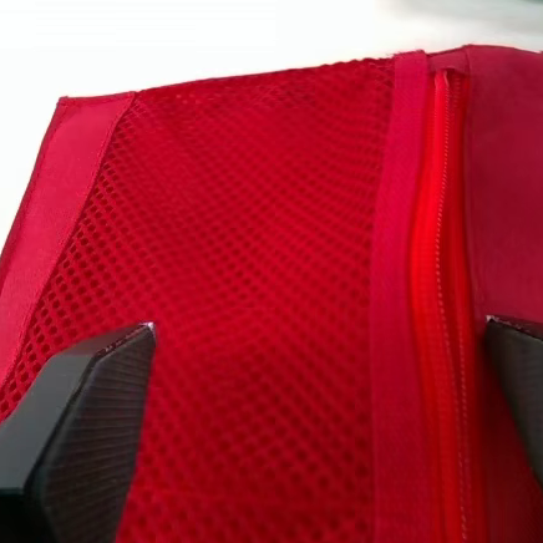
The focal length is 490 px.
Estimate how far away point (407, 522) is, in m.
0.08
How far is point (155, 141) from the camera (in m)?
0.16
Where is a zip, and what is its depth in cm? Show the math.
Pixel: (440, 288)
Edge pixels: (413, 329), (473, 327)
Span in pixels = sqrt((473 - 413)^2 + (329 - 327)^2) = 60 px
Physical span ≈ 1.2 cm
Depth = focal length * physical span / span in pixels = 490 * 1.2 / 60 = 9.8 cm
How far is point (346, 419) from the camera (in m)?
0.10
